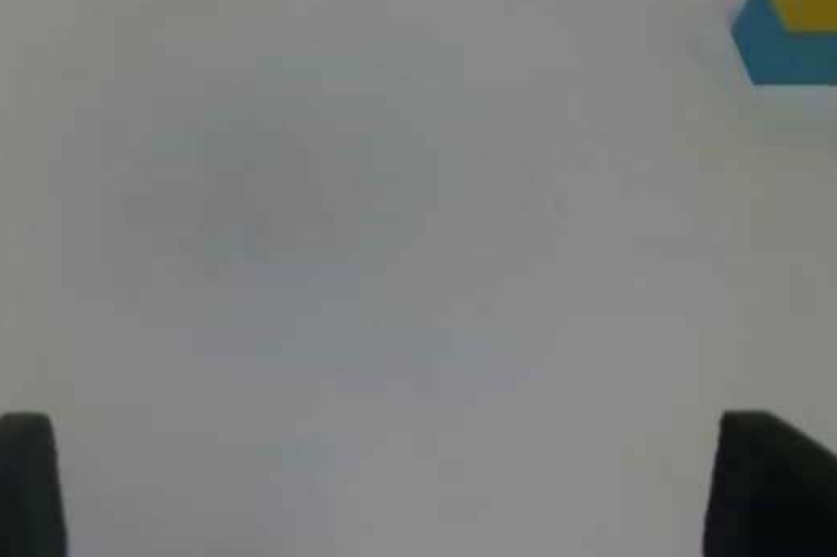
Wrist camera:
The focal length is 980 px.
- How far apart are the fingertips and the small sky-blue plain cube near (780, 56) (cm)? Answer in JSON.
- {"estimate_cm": 43.1}
